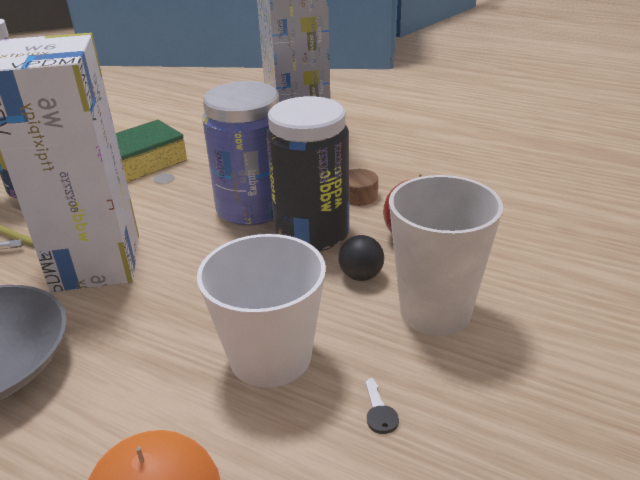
- What's the distance to the cup seen at [262, 284] from the camera position?
- 48.9 cm.
- the depth at the ball seen at [361, 258]?
- 53.3 cm.
- Tell me the distance from the viewpoint to the cylinder seen at [362, 187].
- 64.9 cm.
- Please report how much more distance separates the camera from the jar seen at [309, 170] than from point [297, 358].
- 9.2 cm.
- point [562, 357] further than 20 cm from cam
True or false?
- True.
- Estimate the camera's range to point [133, 144].
- 72.2 cm.
- I need to know: is point [27, 245] nearer the camera than point [551, 0] is? True or false?
- True.
- Point [207, 384] — depth?
- 46.5 cm.
